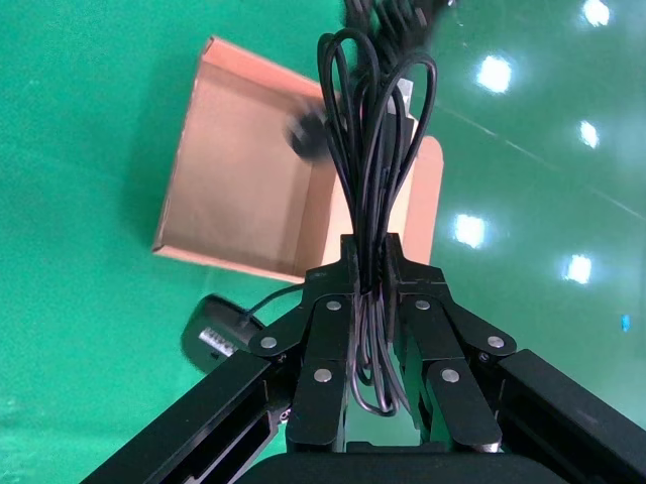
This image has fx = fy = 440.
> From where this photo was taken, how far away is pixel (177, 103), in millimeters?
Looks like 507 mm.
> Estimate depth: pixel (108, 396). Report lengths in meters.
About 0.460 m.
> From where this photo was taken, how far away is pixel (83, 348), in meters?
0.450 m, roughly.
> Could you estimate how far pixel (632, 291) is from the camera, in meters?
Around 0.950 m.
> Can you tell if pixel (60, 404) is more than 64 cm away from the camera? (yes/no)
No
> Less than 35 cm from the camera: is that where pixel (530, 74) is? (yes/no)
No
